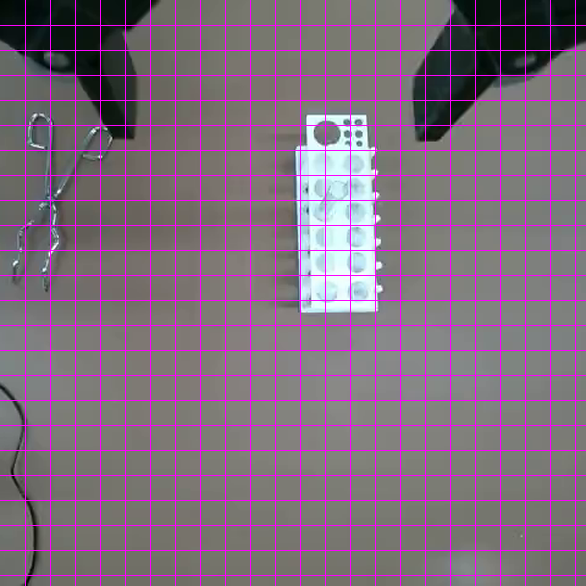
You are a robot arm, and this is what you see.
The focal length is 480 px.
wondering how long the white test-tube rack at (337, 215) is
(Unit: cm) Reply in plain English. close to 22.6cm
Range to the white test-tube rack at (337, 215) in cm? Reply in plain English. Close to 52.8cm.
